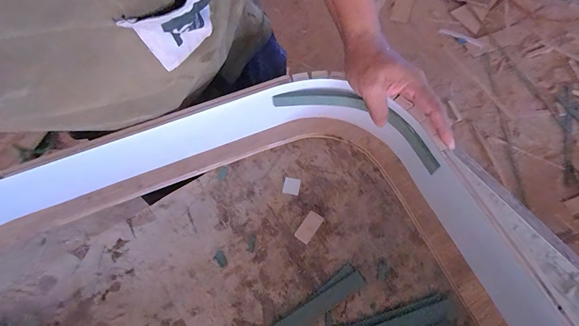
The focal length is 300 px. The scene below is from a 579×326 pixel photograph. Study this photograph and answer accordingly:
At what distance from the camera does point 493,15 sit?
1649 millimetres

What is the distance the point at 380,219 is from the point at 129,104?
0.337 m

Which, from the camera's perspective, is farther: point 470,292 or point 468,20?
point 468,20

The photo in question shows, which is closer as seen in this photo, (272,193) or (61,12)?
(61,12)

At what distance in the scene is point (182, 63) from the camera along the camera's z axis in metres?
0.331

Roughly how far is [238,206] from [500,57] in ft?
5.532

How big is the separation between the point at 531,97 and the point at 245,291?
1673 mm

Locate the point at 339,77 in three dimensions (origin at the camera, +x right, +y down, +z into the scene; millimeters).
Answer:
(65, -112, 391)

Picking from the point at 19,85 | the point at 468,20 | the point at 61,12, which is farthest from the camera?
the point at 468,20

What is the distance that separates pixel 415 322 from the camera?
33.8cm

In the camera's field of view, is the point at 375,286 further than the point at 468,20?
No

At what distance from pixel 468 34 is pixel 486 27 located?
116mm

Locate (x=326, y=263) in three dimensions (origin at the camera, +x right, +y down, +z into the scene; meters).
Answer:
(0.047, 0.128, 0.379)

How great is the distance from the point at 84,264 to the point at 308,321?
0.302 metres

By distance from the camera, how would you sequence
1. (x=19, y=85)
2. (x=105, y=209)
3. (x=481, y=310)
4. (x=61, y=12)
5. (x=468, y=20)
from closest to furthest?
1. (x=61, y=12)
2. (x=19, y=85)
3. (x=481, y=310)
4. (x=105, y=209)
5. (x=468, y=20)

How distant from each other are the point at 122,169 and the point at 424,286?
2.252 ft

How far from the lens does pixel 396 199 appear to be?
0.411 meters

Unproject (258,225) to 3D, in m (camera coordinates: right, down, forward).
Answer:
(-0.043, 0.085, 0.405)

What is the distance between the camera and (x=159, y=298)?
368mm

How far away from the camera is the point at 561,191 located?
119.0 cm

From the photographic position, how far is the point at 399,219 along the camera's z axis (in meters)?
0.399

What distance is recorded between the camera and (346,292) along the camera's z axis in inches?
14.18

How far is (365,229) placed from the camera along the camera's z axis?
1.303 feet
